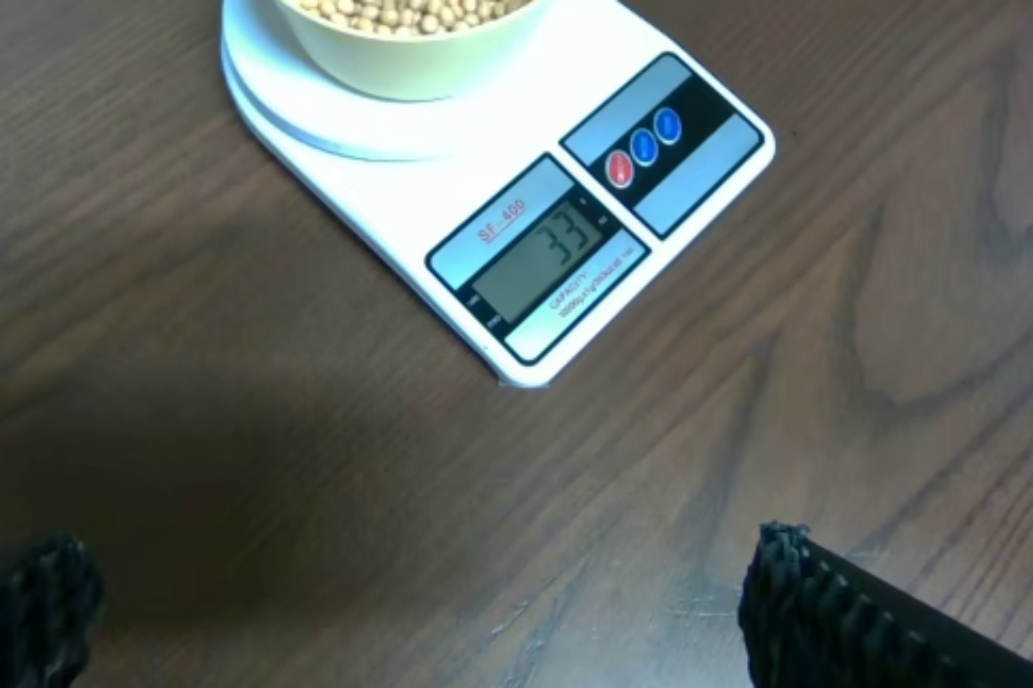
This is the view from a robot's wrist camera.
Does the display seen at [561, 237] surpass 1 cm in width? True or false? true
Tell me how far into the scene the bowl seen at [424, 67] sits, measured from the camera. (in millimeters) 224 mm, roughly.
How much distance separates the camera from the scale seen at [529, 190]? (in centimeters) The depth is 25.9 cm.
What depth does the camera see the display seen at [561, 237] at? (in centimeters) About 25.5 cm from the camera.
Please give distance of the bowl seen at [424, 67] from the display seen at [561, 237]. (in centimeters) It's about 7.8 cm.
